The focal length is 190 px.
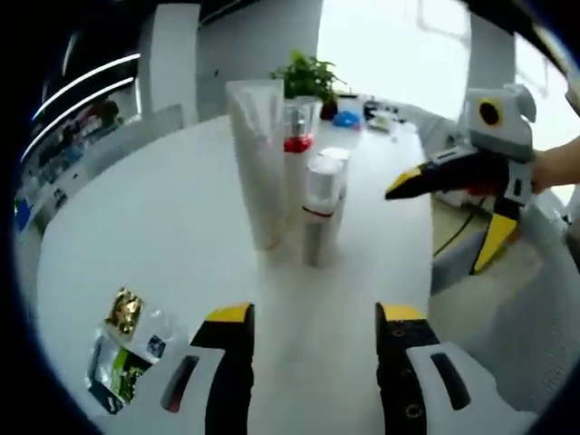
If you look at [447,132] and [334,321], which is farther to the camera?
[447,132]

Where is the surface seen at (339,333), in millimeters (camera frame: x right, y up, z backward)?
(30, -106, -163)

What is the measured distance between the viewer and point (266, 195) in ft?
0.50

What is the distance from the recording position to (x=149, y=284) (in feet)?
0.57

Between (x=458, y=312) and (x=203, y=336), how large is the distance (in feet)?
4.44

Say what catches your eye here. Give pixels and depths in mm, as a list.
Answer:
- red-collared pump bottle (296, 149): 172 mm
- tall white tube (256, 163): 130 mm
- white tabletop (163, 227): 252 mm

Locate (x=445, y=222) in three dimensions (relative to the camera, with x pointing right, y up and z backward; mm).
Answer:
(1305, 8, -1494)

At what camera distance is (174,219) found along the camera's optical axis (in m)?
0.27

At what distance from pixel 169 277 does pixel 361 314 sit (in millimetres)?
229

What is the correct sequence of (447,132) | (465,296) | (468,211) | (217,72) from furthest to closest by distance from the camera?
(217,72), (468,211), (447,132), (465,296)

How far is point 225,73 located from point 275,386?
10.739 feet

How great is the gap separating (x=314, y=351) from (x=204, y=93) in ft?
11.72

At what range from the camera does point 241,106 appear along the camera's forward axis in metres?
0.10

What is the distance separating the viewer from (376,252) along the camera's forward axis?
0.802ft

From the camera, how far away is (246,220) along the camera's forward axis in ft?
0.91

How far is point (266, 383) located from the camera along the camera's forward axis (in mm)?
120

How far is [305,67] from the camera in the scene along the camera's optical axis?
26.95 inches
